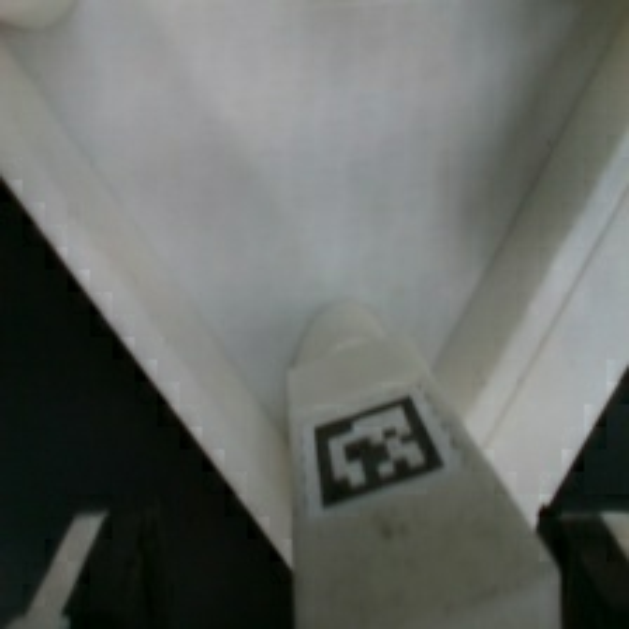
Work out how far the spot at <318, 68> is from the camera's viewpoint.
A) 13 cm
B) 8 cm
A
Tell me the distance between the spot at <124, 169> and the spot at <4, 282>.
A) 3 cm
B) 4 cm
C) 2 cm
B
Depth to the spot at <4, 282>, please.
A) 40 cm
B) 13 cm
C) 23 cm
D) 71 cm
B
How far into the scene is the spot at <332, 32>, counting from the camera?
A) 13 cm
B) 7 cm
A
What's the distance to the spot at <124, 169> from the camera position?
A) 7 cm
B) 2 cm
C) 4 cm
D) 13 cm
D
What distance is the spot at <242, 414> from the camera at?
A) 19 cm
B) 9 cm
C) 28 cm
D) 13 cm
D
